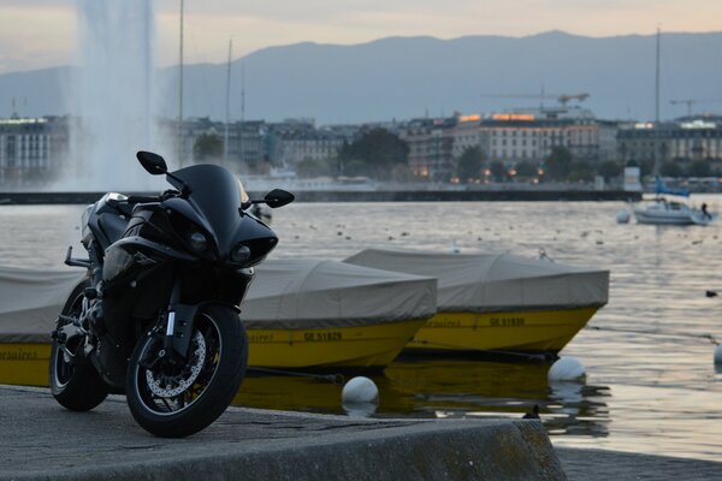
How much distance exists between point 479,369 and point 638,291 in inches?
1017

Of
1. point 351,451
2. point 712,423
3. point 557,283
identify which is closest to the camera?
point 351,451

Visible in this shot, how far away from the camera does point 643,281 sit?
57469 millimetres

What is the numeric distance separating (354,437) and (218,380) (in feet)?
3.04

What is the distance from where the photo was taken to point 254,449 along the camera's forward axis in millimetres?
7805

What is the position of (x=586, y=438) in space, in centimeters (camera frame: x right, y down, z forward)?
(236, 207, 1828)

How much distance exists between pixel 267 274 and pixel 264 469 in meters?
17.1

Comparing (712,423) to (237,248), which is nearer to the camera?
(237,248)

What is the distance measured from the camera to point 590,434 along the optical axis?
734 inches

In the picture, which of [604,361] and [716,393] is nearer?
[716,393]

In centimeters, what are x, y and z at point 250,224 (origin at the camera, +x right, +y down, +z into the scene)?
(-58, -8, 912)

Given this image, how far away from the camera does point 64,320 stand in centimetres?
1070

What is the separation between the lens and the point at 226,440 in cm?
869

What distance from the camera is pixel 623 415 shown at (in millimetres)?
20781

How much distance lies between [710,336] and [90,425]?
25308mm

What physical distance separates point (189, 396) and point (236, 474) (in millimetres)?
1584

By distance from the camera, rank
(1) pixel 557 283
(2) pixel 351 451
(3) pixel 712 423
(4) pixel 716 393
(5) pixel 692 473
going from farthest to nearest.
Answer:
(1) pixel 557 283 → (4) pixel 716 393 → (3) pixel 712 423 → (5) pixel 692 473 → (2) pixel 351 451

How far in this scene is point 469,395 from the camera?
23.4 m

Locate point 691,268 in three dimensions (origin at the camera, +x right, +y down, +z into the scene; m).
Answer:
(12.88, 1.10, 68.00)

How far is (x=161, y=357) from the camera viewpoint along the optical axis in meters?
9.07

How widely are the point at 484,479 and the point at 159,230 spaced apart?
7.17ft

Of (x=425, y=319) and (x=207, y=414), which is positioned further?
(x=425, y=319)

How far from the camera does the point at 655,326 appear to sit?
121 feet
